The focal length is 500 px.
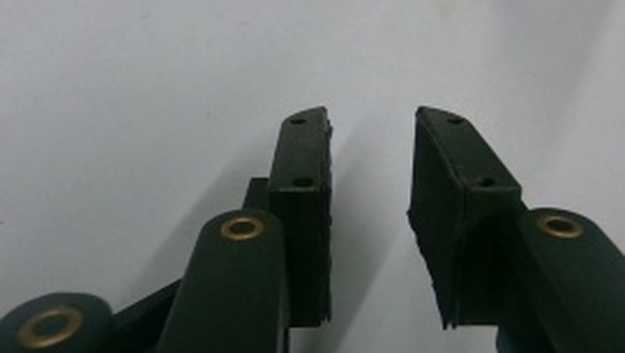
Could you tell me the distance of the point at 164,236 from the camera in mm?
112

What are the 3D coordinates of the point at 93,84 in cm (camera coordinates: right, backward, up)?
(-5.3, -12.4, 2.2)

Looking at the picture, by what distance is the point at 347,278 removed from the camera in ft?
0.377

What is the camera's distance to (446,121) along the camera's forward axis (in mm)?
97

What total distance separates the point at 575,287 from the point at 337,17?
0.109 metres

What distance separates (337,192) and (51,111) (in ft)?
0.227

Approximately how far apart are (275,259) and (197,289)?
0.036 feet

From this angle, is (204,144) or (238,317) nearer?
(238,317)

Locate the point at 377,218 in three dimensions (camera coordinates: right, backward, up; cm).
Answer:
(1.6, -12.2, -1.0)

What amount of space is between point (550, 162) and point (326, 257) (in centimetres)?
8.6

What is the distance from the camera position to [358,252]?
118 mm

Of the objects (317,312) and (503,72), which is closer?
(317,312)

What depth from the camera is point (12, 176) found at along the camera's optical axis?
0.111 metres

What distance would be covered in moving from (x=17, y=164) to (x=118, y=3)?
51mm

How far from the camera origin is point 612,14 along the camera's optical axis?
0.565 feet

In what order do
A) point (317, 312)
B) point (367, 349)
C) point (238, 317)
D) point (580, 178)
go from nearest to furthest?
point (238, 317)
point (317, 312)
point (367, 349)
point (580, 178)

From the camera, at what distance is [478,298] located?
81 millimetres

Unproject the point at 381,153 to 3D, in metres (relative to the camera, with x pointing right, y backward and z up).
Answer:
(0.018, -0.130, 0.006)

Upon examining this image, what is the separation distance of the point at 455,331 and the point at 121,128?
0.091 m

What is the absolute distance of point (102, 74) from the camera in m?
0.125

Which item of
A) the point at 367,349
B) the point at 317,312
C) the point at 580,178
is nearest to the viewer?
the point at 317,312

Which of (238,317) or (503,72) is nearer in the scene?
(238,317)

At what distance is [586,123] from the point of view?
0.148m
